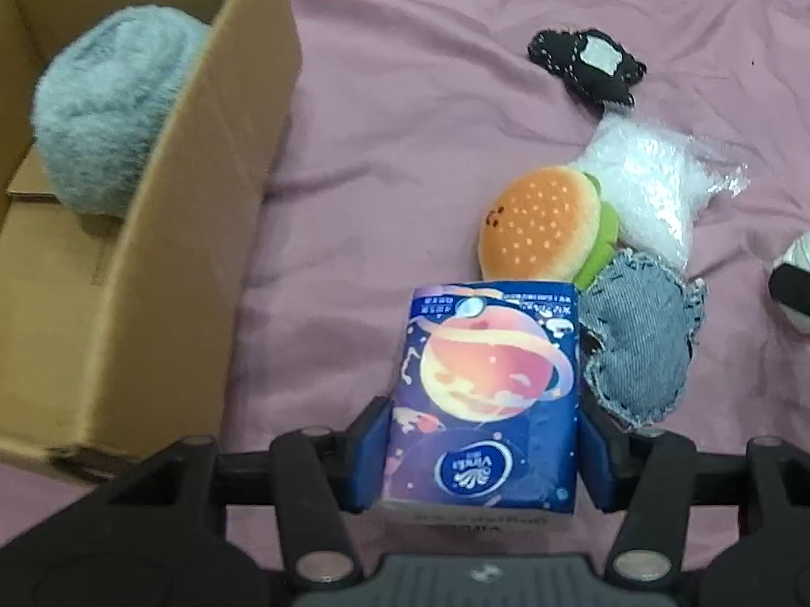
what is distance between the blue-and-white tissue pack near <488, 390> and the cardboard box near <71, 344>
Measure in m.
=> about 0.175 metres
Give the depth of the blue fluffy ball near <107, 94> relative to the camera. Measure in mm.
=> about 152 millimetres
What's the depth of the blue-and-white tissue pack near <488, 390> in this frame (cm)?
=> about 13.6 centimetres
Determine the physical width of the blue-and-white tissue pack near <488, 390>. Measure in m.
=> about 0.046 metres
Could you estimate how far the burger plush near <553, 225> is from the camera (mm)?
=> about 196 millimetres
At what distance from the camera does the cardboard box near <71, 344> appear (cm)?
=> about 17.5 centimetres
